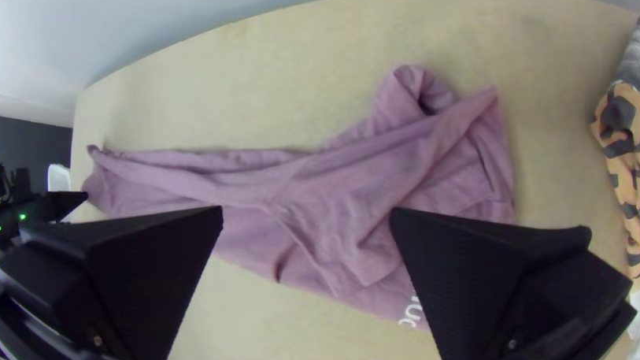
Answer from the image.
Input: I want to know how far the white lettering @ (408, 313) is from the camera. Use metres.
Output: 0.189 metres.
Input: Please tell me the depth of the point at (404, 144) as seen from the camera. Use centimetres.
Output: 17.8 centimetres.
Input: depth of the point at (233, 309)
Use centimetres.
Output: 26.0 centimetres.
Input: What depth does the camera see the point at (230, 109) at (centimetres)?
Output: 25.7 centimetres.
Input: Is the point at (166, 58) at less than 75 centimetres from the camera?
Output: Yes.
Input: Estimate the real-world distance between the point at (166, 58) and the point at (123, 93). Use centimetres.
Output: 12.9 centimetres.
